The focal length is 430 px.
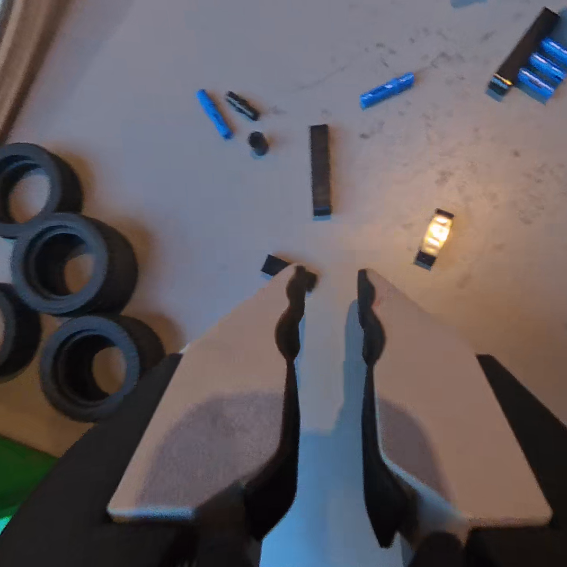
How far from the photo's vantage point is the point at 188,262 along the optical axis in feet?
0.649

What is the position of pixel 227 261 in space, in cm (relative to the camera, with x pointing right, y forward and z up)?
(-2.4, 19.4, 0.9)

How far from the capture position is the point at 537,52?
175mm

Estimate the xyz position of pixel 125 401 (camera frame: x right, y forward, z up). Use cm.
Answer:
(-3.0, 8.5, -2.3)

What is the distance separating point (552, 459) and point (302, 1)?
21.1 cm

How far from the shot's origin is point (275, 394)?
0.083m

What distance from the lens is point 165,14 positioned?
0.215 metres

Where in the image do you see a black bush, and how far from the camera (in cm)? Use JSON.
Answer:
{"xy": [258, 142], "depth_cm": 18.9}

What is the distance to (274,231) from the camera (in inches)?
7.55

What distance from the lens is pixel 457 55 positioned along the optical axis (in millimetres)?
185

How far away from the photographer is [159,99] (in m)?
0.210

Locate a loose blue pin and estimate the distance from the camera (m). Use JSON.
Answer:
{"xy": [386, 89], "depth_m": 0.184}

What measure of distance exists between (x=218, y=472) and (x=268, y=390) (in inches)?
0.77

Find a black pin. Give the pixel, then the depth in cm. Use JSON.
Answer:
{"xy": [242, 105], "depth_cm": 19.6}

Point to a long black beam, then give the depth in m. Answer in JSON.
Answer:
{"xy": [320, 169], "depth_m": 0.184}

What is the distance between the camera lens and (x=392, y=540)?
0.160 metres
